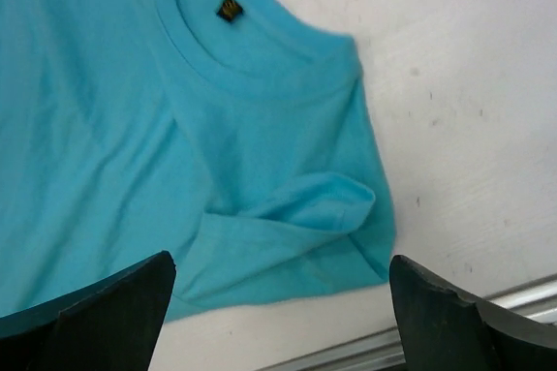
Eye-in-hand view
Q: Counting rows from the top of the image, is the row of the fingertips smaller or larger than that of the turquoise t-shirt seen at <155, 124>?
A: larger
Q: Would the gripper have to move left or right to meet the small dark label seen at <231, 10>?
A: left
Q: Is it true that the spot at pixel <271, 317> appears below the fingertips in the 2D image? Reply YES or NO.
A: YES
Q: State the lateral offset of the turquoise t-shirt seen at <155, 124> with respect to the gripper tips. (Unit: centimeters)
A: left 11.3 centimeters
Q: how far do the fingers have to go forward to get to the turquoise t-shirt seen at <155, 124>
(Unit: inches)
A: 7.1 inches
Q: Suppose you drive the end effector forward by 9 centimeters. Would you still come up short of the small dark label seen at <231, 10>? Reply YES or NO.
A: YES
